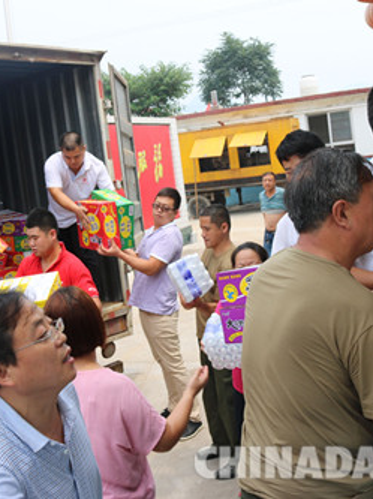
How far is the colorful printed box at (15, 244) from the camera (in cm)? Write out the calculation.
Edge pixels: (2, 238), (26, 236)
True size ≈ 23.2 cm
Size in the image = √((26 - 2)² + (238 - 236)²) = 24 px
Focal length ≈ 640 px
Distance = focal length × true size / size in the image = 640 × 23.2 / 24 = 618.7 cm
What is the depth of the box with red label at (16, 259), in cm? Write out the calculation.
Edge pixels: (6, 256), (30, 254)
True size ≈ 22.6 cm
Size in the image = √((30 - 6)² + (256 - 254)²) = 24 px
Distance = focal length × true size / size in the image = 640 × 22.6 / 24 = 602.7 cm
